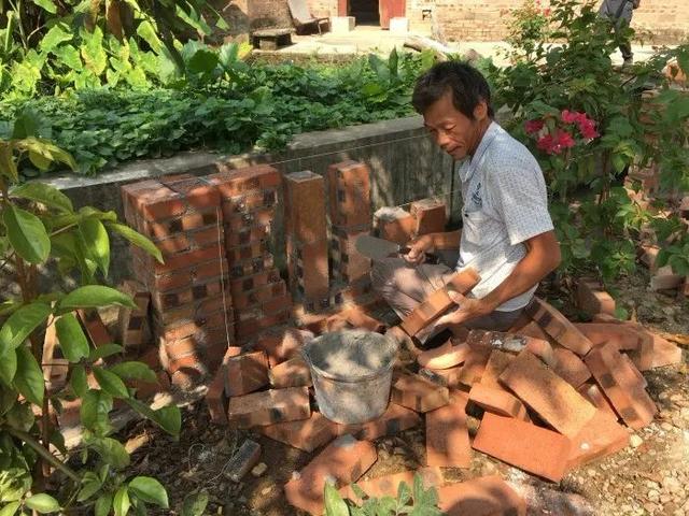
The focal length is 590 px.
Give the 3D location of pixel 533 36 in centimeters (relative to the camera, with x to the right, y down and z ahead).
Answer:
(243, -286, 764)

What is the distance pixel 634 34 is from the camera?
3900 mm

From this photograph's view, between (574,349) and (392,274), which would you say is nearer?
(574,349)

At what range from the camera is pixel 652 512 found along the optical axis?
97.3 inches

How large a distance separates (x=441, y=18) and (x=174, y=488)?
15.0 metres

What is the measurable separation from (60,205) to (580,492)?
7.65 feet

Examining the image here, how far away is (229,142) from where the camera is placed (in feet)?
13.0

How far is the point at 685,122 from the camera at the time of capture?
367 cm

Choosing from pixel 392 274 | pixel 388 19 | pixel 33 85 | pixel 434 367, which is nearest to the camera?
pixel 434 367

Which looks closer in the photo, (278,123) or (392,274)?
(392,274)

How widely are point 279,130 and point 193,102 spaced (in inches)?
33.8

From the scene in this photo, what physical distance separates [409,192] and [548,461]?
2.52m

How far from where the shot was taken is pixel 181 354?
10.3ft

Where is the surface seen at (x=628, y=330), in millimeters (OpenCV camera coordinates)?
(1533, 393, 3213)

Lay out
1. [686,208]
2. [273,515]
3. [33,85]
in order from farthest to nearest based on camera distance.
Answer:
[33,85], [686,208], [273,515]

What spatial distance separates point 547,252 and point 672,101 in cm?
111

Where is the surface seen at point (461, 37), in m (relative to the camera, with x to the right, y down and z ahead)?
(3.01, -5.70, 15.32)

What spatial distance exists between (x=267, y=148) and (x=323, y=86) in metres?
1.95

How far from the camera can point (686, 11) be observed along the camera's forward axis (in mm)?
14148

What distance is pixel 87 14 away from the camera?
2068mm

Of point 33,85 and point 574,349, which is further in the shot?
point 33,85

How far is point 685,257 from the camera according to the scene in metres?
3.39

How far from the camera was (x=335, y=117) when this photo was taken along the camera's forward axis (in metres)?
4.64
